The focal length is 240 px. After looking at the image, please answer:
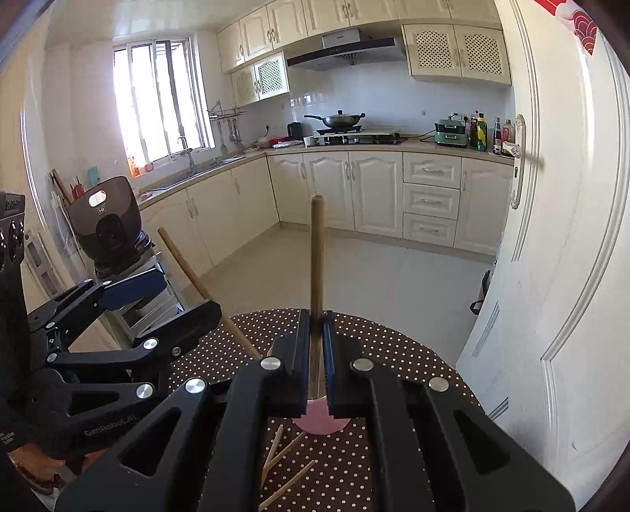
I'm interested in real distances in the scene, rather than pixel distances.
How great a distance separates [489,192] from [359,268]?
998 mm

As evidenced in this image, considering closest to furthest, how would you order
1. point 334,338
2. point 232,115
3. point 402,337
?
1. point 334,338
2. point 402,337
3. point 232,115

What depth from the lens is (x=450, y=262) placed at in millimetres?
1470

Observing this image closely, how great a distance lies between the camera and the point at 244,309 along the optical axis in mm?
1384

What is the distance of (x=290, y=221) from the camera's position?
223.8 centimetres

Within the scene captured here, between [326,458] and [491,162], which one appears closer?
[326,458]

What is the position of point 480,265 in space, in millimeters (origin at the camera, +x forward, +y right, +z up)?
(1376, 1123, -53)

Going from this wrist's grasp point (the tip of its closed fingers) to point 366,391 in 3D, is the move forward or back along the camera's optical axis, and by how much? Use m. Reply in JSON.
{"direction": "back", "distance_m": 0.058}

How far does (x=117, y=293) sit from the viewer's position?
0.126 metres

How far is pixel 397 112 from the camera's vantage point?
1.628m

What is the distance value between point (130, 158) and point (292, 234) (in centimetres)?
158.3

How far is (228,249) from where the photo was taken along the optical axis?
5.942 ft

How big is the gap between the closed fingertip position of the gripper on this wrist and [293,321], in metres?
0.252

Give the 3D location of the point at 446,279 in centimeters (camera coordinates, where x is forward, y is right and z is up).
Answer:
(133.9, 80.4, -13.4)

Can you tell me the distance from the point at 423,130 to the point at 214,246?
184.5cm

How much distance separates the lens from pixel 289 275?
1.617 m

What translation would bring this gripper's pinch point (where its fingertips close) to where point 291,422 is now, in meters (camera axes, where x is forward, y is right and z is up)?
(0.102, -0.028, -0.152)

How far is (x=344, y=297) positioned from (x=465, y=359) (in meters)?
0.766

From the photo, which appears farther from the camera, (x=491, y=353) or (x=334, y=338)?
(x=491, y=353)

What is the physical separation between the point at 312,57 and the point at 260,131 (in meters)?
1.201

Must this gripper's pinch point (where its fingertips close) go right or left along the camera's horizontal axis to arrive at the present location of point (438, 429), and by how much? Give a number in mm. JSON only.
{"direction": "right", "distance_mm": 34}

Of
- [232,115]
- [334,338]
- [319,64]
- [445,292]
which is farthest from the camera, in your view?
[232,115]

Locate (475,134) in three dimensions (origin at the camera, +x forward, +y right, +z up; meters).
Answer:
(1.205, 1.066, 0.813)

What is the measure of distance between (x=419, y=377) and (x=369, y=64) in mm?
2132

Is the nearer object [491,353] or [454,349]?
[491,353]

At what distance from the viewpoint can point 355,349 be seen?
0.304 ft

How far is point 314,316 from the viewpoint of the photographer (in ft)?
0.382
